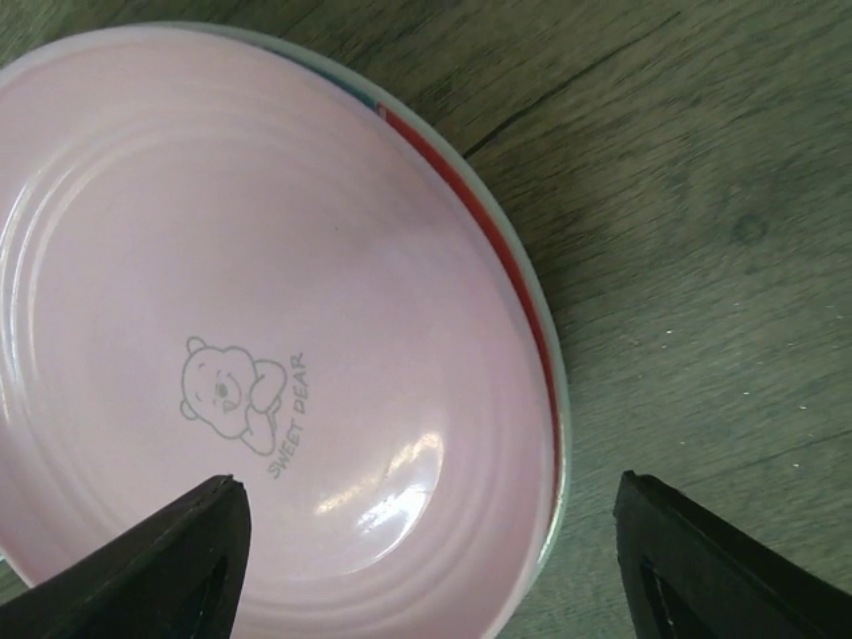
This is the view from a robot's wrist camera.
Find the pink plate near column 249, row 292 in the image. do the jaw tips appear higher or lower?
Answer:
Lower
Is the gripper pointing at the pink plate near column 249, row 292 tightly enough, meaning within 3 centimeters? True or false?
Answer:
False
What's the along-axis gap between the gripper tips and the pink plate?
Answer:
7.0 centimeters
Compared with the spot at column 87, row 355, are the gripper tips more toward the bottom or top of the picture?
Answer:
Bottom
